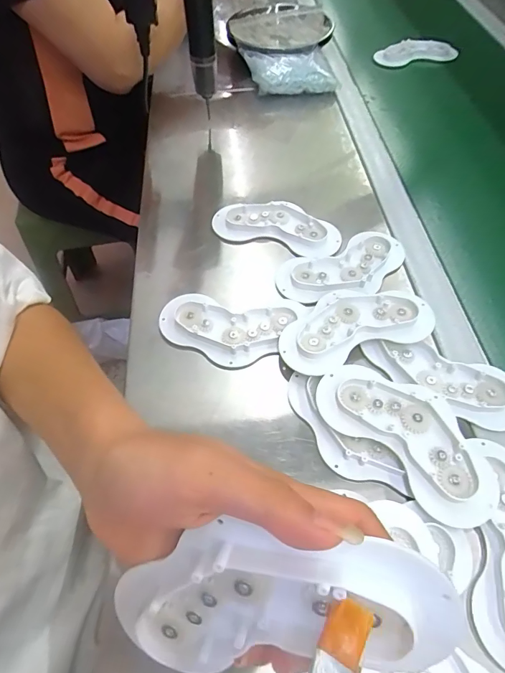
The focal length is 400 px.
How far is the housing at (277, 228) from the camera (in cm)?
47.5
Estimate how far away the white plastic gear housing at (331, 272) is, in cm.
43.8
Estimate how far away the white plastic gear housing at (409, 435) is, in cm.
32.0
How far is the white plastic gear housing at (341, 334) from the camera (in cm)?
37.9
